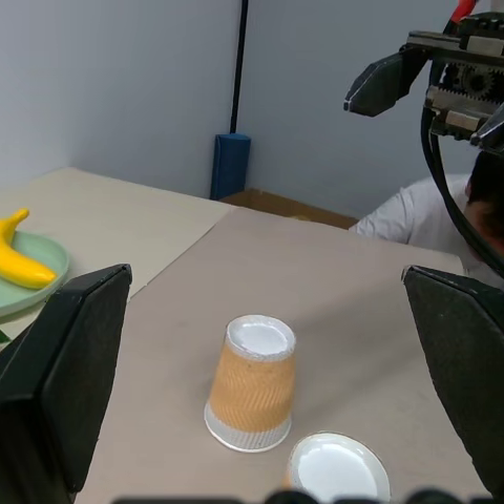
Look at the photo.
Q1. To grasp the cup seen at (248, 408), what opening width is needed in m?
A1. Close to 0.058 metres.

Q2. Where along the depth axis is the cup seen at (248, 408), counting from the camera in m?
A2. 0.296 metres.

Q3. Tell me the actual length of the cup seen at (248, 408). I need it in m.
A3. Roughly 0.102 metres.

